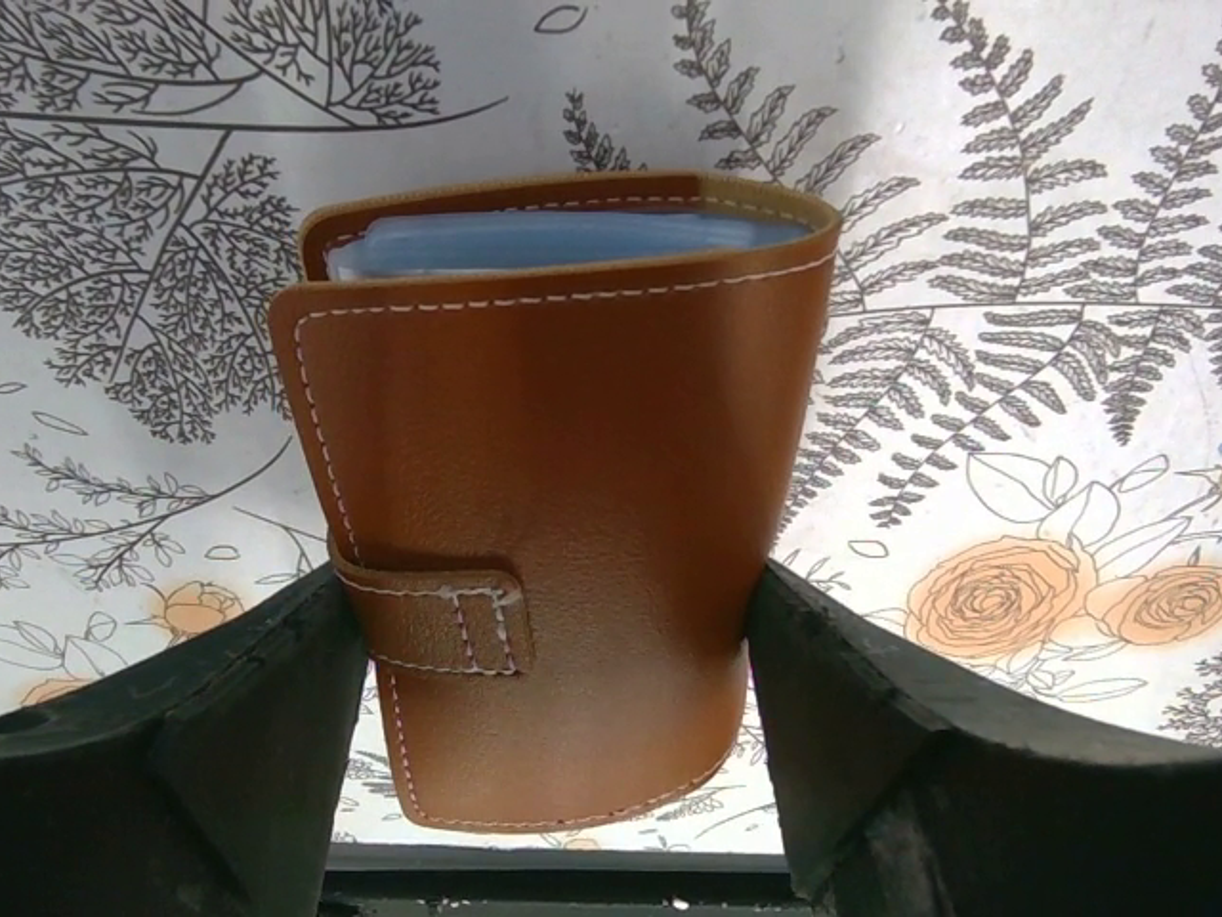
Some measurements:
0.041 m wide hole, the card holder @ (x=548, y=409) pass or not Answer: No
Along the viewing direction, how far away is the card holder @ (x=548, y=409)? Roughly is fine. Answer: 0.10 m
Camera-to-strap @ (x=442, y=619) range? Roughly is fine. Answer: 0.12 m
